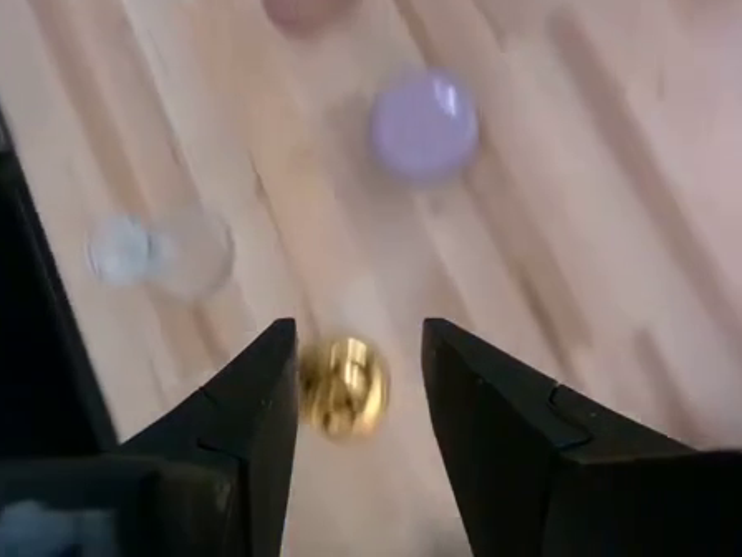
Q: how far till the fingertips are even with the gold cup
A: Measured along the approach axis, the fingertips are short of the gold cup by 8 inches.
